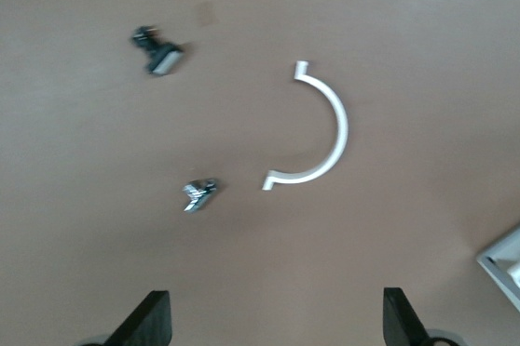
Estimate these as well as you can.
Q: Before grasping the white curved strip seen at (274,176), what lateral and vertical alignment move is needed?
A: 1.2 inches to the left; 0.3 inches up
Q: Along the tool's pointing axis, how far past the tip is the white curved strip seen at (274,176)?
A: around 15.0 inches
